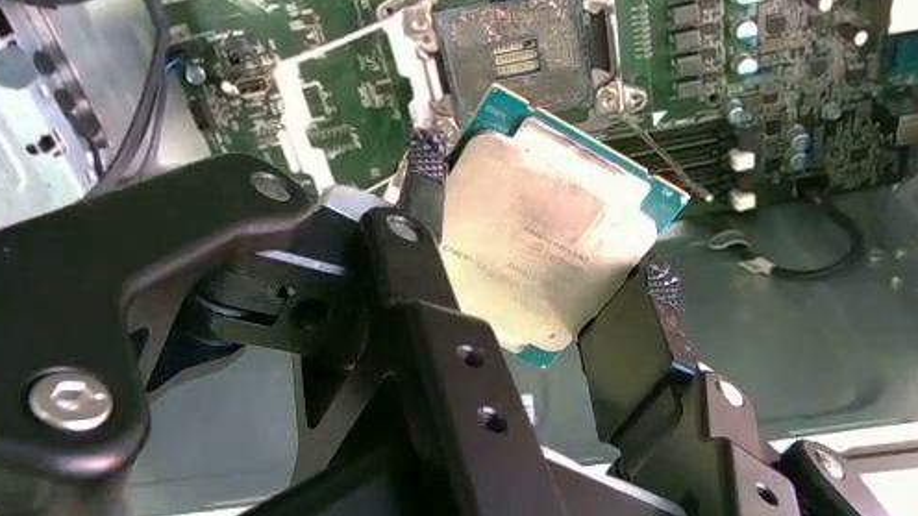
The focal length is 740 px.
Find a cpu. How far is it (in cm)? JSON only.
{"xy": [535, 274], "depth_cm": 14.5}
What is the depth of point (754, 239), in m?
0.33
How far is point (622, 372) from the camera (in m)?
0.14
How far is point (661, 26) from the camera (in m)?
0.29
